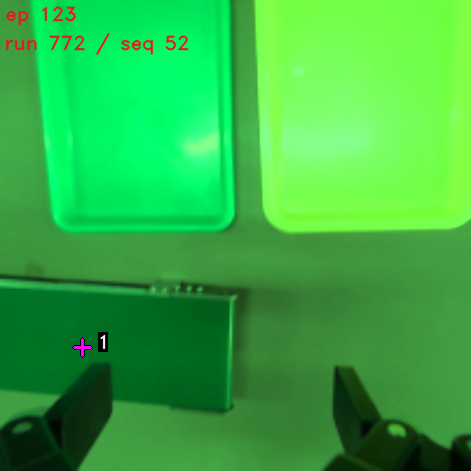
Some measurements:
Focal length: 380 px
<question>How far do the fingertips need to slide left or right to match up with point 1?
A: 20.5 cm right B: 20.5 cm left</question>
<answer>B: 20.5 cm left</answer>
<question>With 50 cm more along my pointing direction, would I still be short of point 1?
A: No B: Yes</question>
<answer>A: No</answer>
